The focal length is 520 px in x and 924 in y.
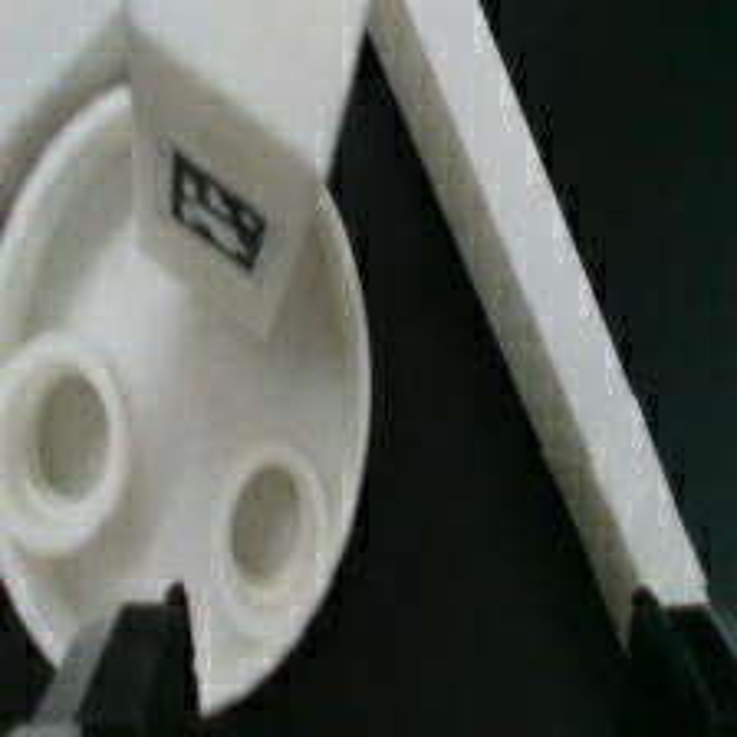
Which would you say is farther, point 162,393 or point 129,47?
point 162,393

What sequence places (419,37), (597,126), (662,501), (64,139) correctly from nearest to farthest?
(64,139)
(419,37)
(662,501)
(597,126)

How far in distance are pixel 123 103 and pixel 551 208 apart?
130 millimetres

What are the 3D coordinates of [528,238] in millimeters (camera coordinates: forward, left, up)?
(169, -50, 23)

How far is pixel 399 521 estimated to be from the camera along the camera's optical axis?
0.622 ft

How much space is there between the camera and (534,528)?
0.670ft

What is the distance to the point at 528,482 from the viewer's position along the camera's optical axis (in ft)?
0.668

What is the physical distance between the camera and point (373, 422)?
18.7cm

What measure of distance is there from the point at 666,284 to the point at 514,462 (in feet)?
0.269

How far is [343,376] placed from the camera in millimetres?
175

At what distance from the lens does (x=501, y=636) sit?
20.1cm

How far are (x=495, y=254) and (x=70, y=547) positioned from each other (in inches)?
5.36

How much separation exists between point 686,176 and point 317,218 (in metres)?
0.164

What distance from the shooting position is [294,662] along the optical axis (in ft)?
0.589

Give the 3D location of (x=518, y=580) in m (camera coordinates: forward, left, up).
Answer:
(0.203, -0.056, -0.048)

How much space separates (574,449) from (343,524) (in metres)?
0.085

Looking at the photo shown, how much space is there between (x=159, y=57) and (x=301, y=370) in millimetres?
92

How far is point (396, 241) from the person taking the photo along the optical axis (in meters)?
0.189

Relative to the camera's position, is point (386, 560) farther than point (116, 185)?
Yes

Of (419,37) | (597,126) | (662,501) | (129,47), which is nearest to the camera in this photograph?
(129,47)

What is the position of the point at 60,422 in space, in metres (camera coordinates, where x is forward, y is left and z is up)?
(0.155, 0.093, -0.010)

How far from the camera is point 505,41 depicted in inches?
7.88
